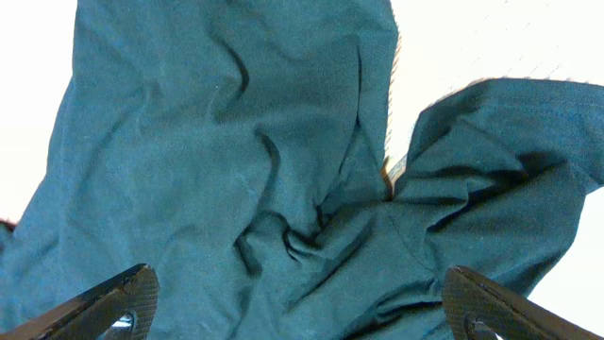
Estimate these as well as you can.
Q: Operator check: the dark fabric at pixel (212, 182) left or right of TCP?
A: left
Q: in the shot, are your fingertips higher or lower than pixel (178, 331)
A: higher
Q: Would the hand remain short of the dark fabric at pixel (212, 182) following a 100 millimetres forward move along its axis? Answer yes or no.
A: yes
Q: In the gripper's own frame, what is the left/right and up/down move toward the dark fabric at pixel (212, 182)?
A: 67 millimetres to the left / 36 millimetres down
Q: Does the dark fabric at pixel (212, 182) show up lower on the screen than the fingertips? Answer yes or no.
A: no
